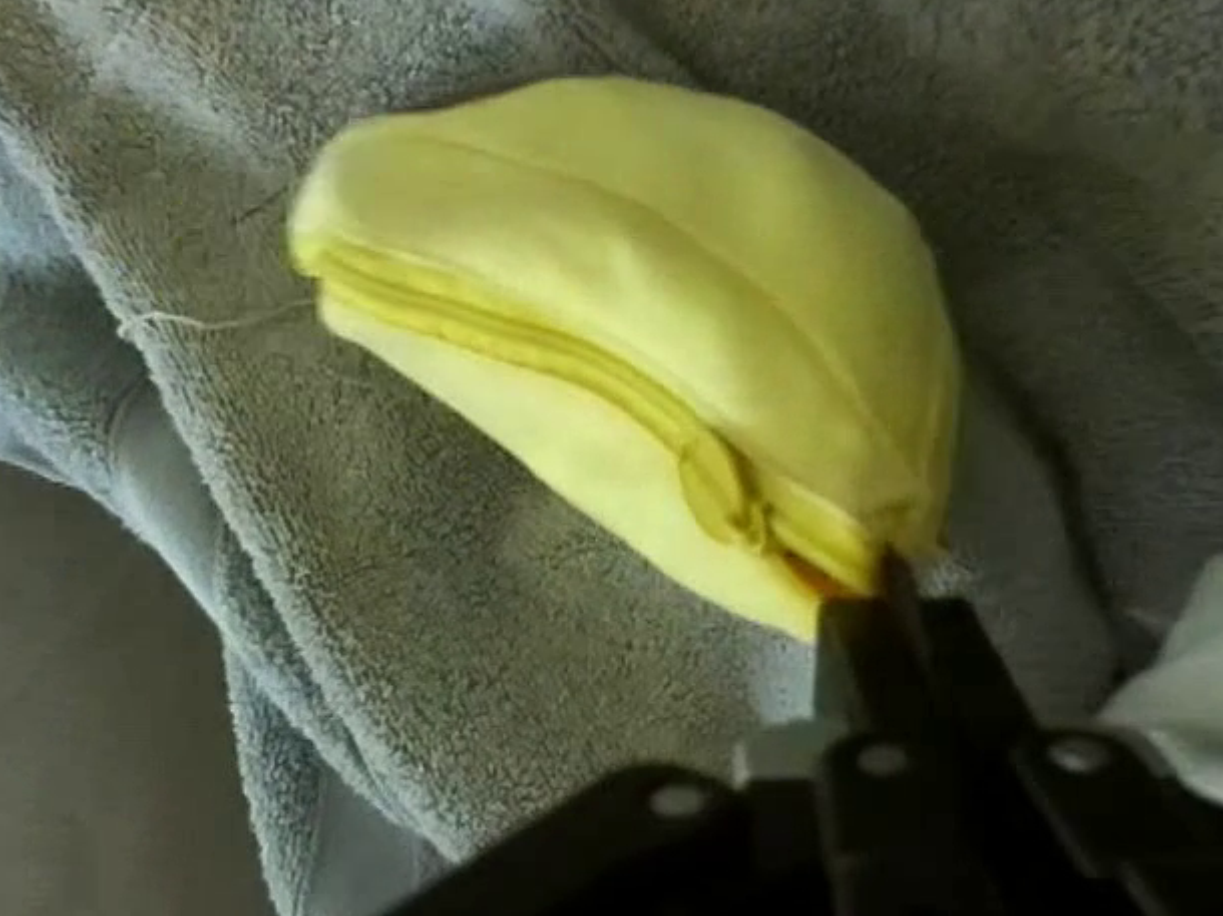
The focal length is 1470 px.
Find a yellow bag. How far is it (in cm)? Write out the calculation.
Pixel: (612, 309)
Edge pixels: (408, 112), (950, 509)
Size in pixels = sqrt((950 - 408)^2 + (509 - 112)^2) = 672 px
Physical size ≈ 9.1 cm
Distance = focal length * physical size / size in pixels = 1470 * 9.1 / 672 = 19.9 cm
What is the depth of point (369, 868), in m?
0.372
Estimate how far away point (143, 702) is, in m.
0.425
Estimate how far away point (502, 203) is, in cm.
19.1
